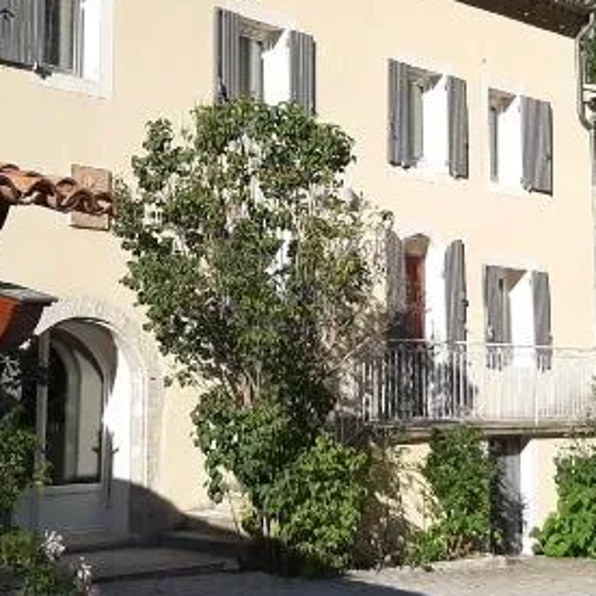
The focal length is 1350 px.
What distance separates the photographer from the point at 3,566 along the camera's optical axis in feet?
19.2

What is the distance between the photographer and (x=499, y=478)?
663 inches

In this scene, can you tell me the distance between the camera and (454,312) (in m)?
17.3

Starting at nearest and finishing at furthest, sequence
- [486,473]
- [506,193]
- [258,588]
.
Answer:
[258,588]
[486,473]
[506,193]

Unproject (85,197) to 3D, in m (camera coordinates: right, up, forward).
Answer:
(-0.87, 0.41, 5.54)

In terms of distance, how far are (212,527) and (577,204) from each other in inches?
332

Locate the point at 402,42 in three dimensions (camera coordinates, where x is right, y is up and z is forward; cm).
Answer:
(135, 331, 1726)

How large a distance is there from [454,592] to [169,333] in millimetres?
3685

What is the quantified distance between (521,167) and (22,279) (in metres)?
8.53

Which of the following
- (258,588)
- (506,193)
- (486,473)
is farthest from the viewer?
(506,193)

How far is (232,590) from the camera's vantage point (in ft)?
39.7

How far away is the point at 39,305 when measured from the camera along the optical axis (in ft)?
18.9

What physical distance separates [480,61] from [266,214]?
660cm

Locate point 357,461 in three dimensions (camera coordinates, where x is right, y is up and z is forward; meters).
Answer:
(0.60, -1.62, 13.67)

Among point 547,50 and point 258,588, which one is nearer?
point 258,588

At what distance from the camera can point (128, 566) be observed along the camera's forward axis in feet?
40.7

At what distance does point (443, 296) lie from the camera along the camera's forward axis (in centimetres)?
1737

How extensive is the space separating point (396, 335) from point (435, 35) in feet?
13.8

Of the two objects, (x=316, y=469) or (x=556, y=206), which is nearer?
(x=316, y=469)

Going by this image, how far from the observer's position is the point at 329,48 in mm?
16269

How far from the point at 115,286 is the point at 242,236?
156 cm

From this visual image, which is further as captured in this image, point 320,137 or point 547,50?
point 547,50

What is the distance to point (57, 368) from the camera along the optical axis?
44.9 feet
